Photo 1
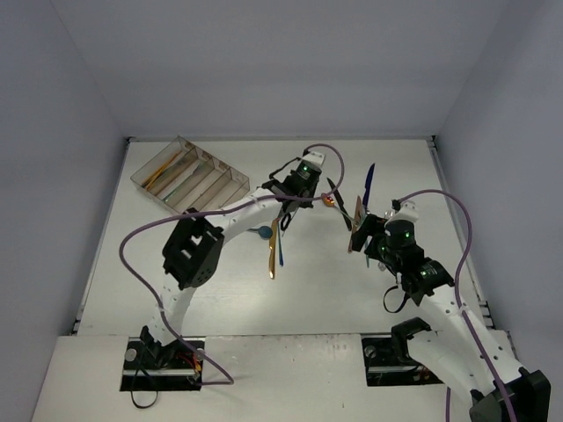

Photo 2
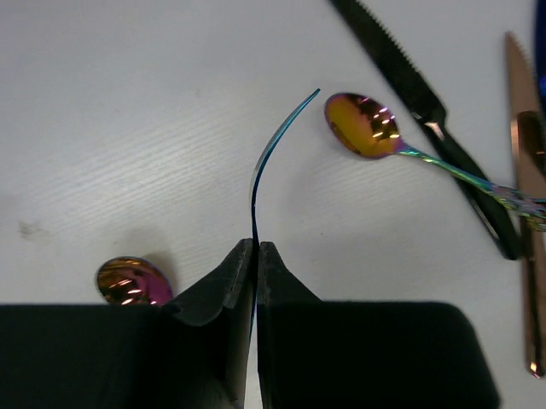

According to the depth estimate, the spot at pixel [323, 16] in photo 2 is 205 mm from the camera.
